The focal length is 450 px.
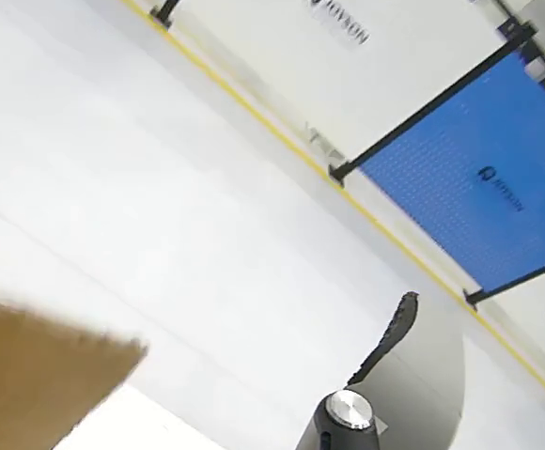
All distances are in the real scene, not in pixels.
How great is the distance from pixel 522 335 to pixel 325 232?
228.2 cm

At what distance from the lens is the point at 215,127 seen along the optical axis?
7.343 ft

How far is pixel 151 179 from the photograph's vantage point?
167.7 cm

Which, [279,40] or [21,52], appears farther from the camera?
[279,40]

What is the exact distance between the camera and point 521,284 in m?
3.457

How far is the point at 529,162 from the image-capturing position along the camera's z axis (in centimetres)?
294.6

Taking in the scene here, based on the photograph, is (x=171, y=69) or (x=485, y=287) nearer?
(x=171, y=69)

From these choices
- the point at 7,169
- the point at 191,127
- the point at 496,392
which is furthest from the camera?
the point at 496,392

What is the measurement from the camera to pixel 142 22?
2.291 metres

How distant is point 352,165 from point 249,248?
4.123 feet

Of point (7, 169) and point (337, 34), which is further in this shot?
point (337, 34)

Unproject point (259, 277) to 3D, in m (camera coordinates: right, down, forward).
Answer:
(-0.076, 0.217, 1.841)

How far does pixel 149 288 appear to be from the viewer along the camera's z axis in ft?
4.543

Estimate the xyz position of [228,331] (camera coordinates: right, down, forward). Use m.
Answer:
(-0.169, 0.373, 1.552)

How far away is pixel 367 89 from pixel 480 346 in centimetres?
180.7

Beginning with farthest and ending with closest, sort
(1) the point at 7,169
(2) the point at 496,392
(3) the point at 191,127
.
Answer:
(2) the point at 496,392 → (3) the point at 191,127 → (1) the point at 7,169

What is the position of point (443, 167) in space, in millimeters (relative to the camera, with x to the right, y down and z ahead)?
(952, -318, 2981)

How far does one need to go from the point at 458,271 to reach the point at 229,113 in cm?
208.1

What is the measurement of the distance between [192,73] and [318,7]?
715mm

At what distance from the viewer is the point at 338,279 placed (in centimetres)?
230.7

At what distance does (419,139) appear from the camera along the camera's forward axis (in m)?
2.885

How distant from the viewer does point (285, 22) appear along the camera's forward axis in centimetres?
252.5

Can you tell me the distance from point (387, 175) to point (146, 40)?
163.0cm
